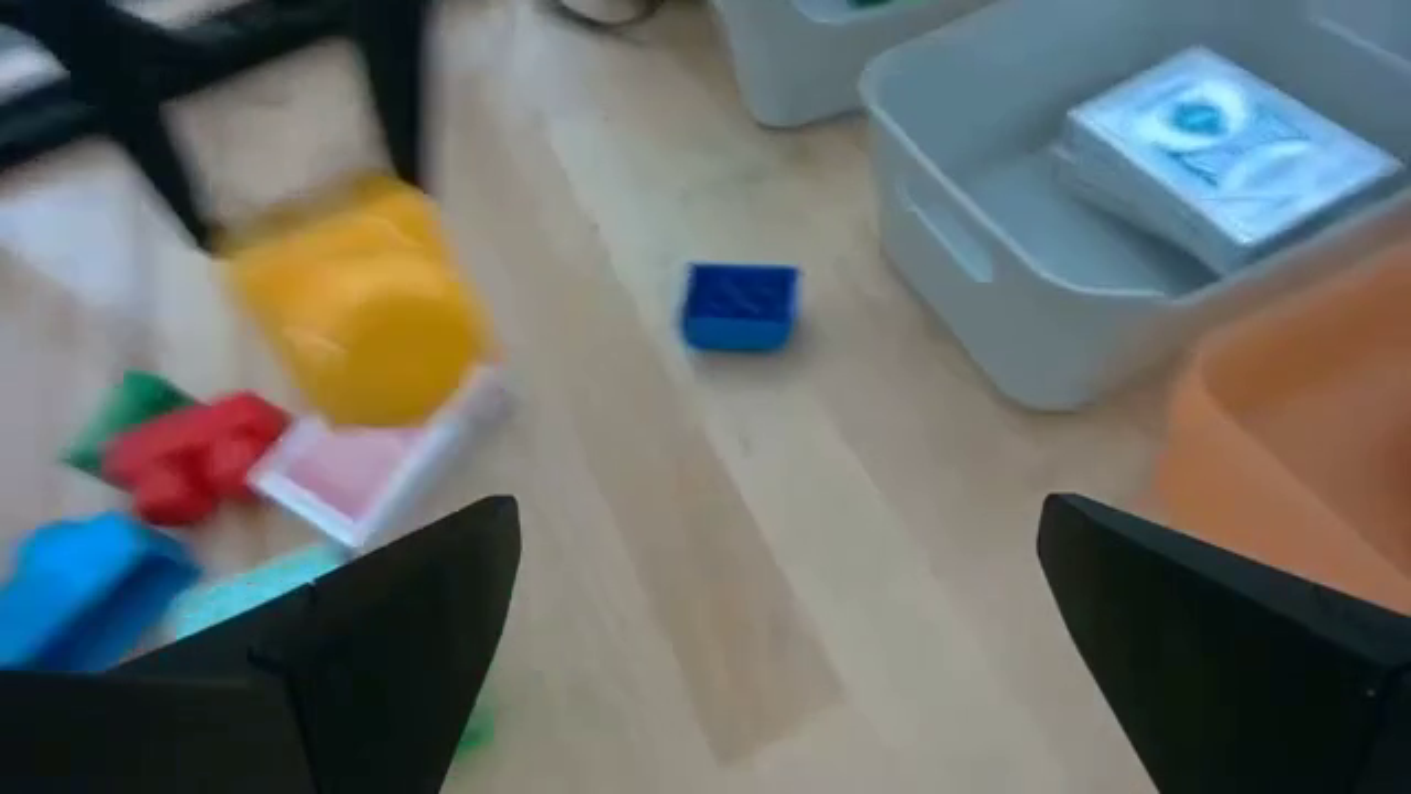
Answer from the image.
> Relative to the photo, should the blue block at (741, 296) be pushed down or up so it arrives at the orange tray at (1286, 495)?
Down
> With an aperture of 100 mm, is the gripper wide enough for the blue block at (741, 296)? True or false?
True
> The blue block at (741, 296) is the destination. Which way should the green block at (144, 398) be pushed: left or right?
Right
> To end up at the green block at (144, 398), does the orange tray at (1286, 495) have to move farther from the camera or closer to it?
Farther
> The orange tray at (1286, 495) stays where it is. Does the blue block at (741, 296) need to be moved left or right to reach it?
Right
> Taking the orange tray at (1286, 495) as the reference, is the blue block at (741, 296) farther or closer from the camera's point of view?
Farther
